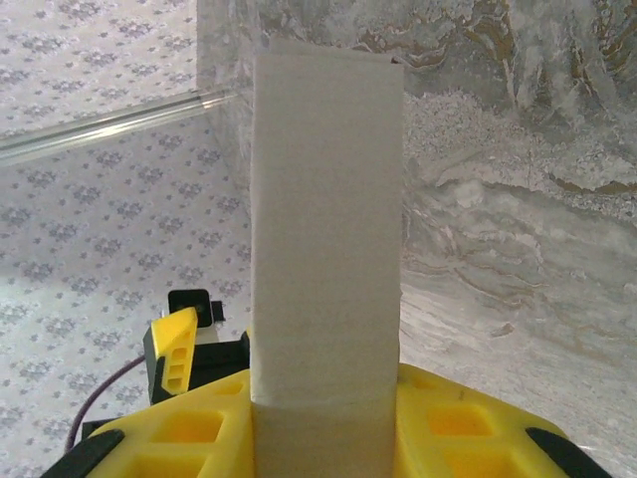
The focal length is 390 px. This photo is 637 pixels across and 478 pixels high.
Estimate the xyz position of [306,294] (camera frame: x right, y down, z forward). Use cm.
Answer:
(-0.3, 1.0, 7.3)

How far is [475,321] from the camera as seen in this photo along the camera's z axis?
27.1 cm

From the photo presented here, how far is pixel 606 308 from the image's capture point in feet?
0.583

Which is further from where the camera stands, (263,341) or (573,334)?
(573,334)

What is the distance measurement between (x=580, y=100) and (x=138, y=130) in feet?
2.833

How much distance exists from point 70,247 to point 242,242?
0.339 metres

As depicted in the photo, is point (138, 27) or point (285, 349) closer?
point (285, 349)

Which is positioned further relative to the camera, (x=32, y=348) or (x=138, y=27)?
(x=32, y=348)

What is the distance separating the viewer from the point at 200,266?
2.737ft

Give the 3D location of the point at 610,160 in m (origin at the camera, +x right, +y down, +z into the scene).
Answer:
(0.116, -0.031, 0.153)

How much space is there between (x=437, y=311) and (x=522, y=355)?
7.8 centimetres

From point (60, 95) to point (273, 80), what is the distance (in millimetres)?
783

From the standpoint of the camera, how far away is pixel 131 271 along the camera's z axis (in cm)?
79.2

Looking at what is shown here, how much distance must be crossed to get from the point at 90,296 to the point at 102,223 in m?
0.147

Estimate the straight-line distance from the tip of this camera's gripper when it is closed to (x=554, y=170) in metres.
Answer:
0.150

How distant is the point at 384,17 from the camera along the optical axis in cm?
23.7

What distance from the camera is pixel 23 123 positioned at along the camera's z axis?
709 millimetres

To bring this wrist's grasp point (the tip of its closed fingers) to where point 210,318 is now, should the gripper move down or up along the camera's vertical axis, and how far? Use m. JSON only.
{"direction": "down", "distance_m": 0.044}

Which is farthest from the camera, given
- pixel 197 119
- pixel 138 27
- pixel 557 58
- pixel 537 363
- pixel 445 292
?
pixel 197 119

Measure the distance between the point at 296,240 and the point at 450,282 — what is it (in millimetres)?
232

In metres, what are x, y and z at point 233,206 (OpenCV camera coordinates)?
(-0.194, -0.074, 0.875)

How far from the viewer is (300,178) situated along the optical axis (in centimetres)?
7.2

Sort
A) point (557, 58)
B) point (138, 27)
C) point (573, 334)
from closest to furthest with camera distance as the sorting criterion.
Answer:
point (557, 58) < point (573, 334) < point (138, 27)

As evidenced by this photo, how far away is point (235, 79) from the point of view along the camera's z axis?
22.23 inches

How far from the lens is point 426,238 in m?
0.287

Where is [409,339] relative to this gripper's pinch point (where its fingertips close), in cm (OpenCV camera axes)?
(8.6, 6.1, 28.2)

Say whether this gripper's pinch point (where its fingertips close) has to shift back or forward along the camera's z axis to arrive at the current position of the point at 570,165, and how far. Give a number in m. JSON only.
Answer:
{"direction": "forward", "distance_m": 0.075}
